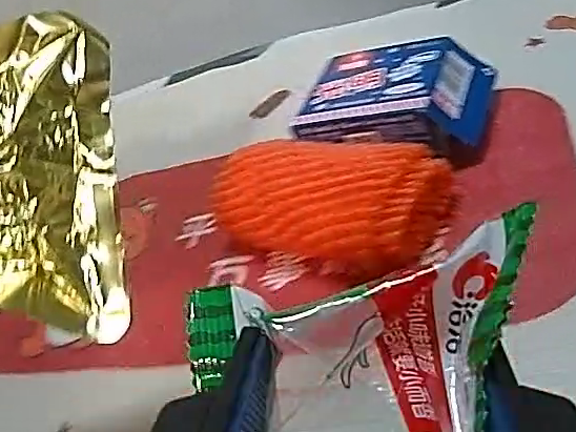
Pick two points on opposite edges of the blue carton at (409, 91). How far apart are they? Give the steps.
True size ≈ 10.7 cm
Edges: (315, 83), (491, 98)
Apparent size = √((491 − 315)² + (98 − 83)²) = 177 px
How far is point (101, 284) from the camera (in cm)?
20.0
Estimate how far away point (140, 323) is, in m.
0.335
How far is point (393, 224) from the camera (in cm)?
29.2
